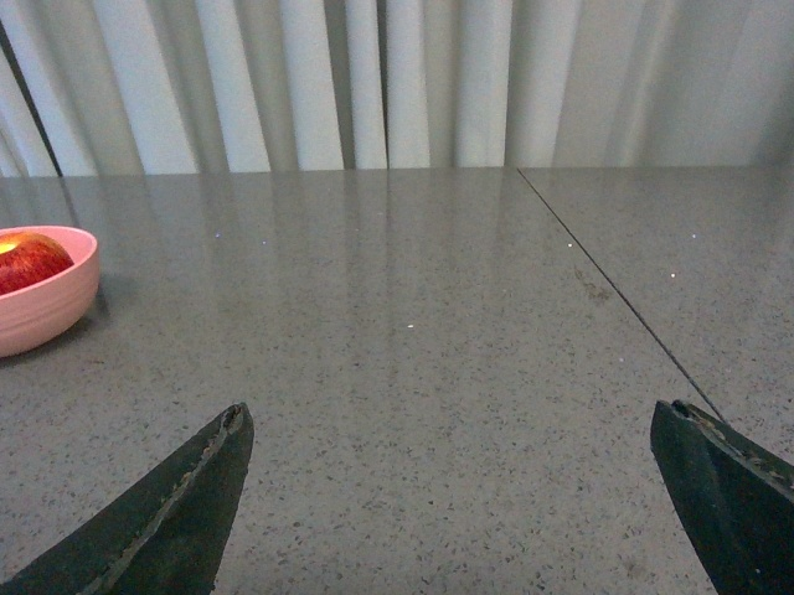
[request] Determine the left-right offset of the bowl at x=44, y=304 from the fingertips. (Unit: inches) Leave out the unit. Use signs: + is right.
[reply] -8.8
[request] What forward advance puts the fingertips level with the bowl at x=44, y=304? (Unit: inches) Leave out the unit.
[reply] 7.1
